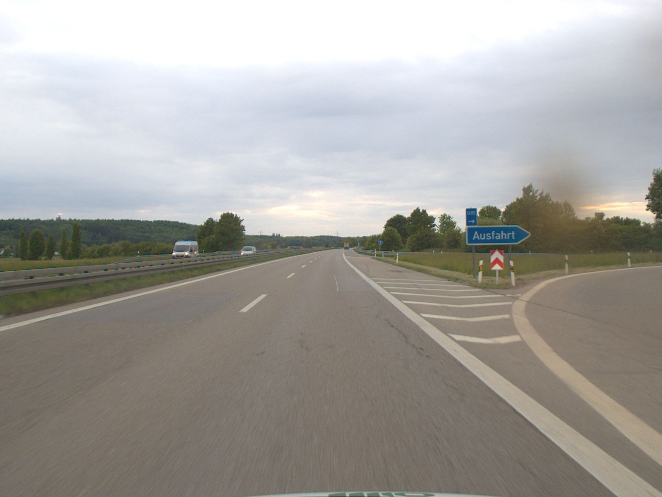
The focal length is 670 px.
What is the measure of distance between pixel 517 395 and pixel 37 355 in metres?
6.61

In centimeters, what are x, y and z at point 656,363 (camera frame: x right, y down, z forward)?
(433, 146, 879)

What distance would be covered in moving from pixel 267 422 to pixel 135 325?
7772 millimetres

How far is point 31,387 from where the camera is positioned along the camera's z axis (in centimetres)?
722

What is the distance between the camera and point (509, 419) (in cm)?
597

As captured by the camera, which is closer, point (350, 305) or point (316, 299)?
point (350, 305)

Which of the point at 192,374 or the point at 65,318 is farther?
the point at 65,318

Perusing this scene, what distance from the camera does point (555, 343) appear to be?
35.0 feet

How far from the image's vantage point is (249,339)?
36.1 ft

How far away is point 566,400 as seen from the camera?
672cm

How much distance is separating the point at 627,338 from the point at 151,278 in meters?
21.1

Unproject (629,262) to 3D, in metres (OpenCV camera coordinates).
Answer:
(21.88, 0.97, 48.47)

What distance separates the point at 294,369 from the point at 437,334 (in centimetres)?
406

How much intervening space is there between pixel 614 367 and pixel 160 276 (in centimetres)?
2390

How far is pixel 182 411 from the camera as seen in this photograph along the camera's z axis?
6.24 meters

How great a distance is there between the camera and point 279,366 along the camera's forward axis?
859 cm

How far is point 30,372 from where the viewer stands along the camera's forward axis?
8135 millimetres

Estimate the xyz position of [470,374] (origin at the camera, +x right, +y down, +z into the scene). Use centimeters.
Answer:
(169, 145, 807)

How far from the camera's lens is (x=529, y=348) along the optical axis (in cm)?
1020

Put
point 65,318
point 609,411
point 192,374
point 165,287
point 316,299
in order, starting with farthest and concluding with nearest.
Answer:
point 165,287, point 316,299, point 65,318, point 192,374, point 609,411

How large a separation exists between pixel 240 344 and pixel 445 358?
3234 mm

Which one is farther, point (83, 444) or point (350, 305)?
point (350, 305)

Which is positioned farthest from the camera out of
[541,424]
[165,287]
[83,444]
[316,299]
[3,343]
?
[165,287]
